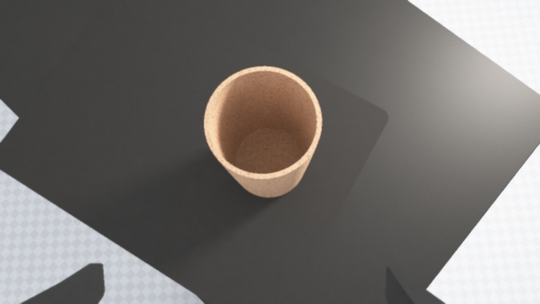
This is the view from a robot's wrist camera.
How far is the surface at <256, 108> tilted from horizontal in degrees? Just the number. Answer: 88
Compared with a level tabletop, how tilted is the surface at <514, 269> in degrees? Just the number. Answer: 0
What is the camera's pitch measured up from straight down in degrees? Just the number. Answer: 14
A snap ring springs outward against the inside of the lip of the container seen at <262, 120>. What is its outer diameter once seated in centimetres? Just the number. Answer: 10.9
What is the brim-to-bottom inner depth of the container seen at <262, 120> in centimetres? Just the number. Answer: 18.0
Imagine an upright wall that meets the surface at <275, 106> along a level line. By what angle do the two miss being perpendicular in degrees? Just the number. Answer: 88
